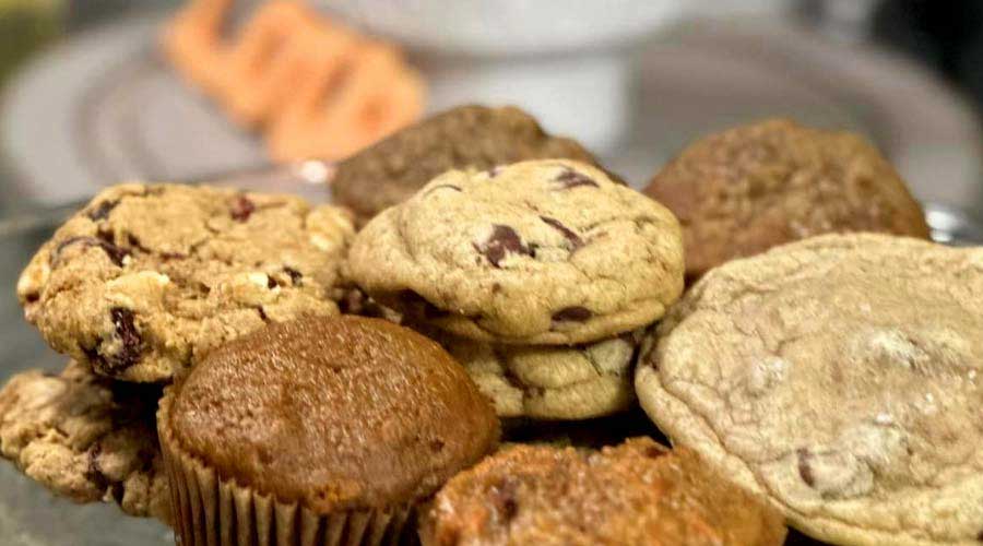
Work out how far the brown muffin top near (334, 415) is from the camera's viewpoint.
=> 361 millimeters.
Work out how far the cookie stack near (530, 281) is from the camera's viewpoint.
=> 379 millimeters.
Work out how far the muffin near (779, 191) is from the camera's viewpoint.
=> 463 millimeters.
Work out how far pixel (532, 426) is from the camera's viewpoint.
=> 405 millimeters.
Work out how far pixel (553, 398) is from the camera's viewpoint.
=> 395 millimeters.
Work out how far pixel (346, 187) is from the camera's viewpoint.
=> 469 millimeters.
